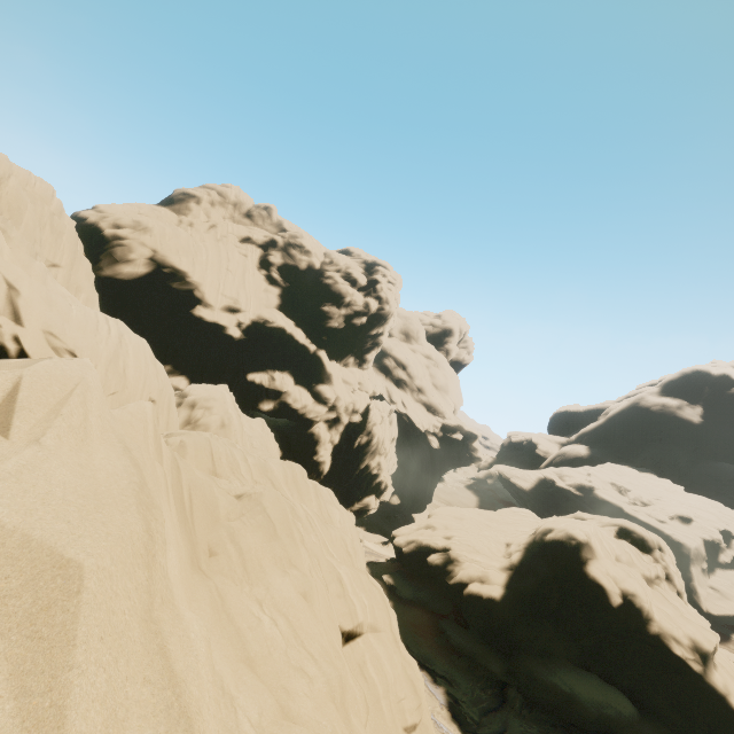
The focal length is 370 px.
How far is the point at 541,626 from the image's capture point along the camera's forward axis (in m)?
27.0

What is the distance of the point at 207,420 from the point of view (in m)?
25.2

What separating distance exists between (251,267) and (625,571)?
46.3 metres

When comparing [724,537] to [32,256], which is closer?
[32,256]

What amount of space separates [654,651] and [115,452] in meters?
35.7

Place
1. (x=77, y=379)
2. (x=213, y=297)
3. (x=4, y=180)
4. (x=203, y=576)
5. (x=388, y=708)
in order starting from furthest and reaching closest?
1. (x=213, y=297)
2. (x=4, y=180)
3. (x=388, y=708)
4. (x=203, y=576)
5. (x=77, y=379)

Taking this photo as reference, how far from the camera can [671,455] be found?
259ft

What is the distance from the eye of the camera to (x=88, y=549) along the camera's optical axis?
5.20ft

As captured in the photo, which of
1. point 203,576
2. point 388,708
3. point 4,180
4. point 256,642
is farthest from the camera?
point 4,180

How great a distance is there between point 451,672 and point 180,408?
86.5ft

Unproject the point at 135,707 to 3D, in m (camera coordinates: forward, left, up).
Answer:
(1.47, 0.92, -1.36)

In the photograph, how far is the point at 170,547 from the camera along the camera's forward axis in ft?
18.0

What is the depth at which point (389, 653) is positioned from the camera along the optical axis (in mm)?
12367

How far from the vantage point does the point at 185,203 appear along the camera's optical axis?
44875mm

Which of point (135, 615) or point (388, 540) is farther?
point (388, 540)

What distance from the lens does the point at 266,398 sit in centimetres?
3972

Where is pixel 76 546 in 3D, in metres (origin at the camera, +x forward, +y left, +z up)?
(1.57, 1.24, -0.77)

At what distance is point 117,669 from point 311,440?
1559 inches

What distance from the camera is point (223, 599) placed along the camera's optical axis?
6.21 m

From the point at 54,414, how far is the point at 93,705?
1870mm

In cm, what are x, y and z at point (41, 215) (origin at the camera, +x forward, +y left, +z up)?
(2591, 2295, 1073)

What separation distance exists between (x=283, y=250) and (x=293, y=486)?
1538 inches

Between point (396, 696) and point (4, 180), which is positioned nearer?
point (396, 696)
